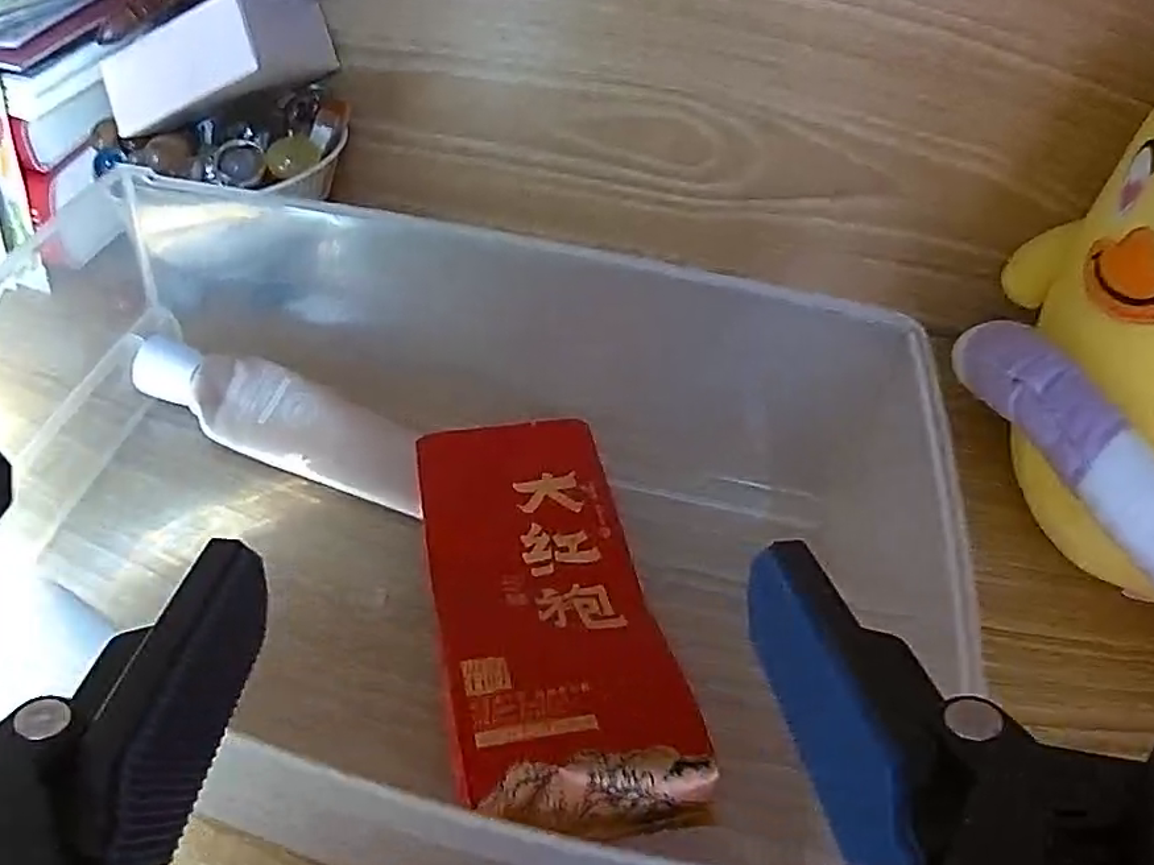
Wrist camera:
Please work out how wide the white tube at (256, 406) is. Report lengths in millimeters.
31 mm
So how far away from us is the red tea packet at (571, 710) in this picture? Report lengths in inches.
6.5 in
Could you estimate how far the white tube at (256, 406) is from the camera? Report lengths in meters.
0.255 m
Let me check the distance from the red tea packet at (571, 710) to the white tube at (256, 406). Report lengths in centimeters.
14.3 cm
